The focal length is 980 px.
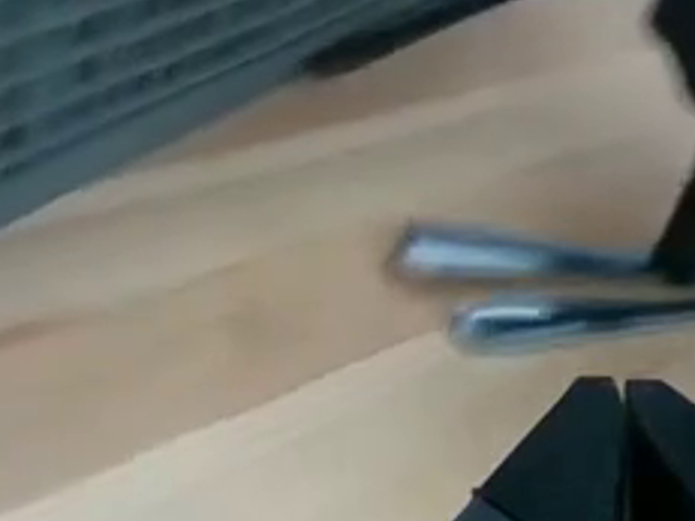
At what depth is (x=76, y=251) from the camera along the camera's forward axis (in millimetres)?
311

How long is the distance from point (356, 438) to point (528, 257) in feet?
0.325

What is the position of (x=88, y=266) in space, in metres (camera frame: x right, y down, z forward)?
(-0.076, 0.002, 0.309)

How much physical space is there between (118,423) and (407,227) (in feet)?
0.400

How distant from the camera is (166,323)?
0.989 feet

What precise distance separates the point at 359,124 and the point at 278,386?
0.122 m

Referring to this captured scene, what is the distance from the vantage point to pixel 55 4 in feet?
0.861

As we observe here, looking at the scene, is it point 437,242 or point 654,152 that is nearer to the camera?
point 437,242

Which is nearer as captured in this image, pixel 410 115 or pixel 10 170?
pixel 10 170

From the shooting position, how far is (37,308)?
0.969 ft

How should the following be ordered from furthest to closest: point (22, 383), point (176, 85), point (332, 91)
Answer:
1. point (332, 91)
2. point (176, 85)
3. point (22, 383)

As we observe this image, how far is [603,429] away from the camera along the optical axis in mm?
88

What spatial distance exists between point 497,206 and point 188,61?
123mm

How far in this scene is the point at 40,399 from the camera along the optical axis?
279 millimetres

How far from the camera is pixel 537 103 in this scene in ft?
1.342

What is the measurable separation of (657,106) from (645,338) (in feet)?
0.450

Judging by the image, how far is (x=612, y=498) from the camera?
76mm

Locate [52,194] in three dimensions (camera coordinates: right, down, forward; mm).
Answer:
(-89, -20, 318)

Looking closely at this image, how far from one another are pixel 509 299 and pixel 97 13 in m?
0.159

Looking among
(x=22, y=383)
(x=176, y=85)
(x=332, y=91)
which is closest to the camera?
(x=22, y=383)

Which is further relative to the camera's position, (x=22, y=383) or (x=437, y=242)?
(x=437, y=242)

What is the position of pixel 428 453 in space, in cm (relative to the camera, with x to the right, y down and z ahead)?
(2.5, 5.8, 29.2)

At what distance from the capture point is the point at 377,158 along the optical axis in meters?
0.367
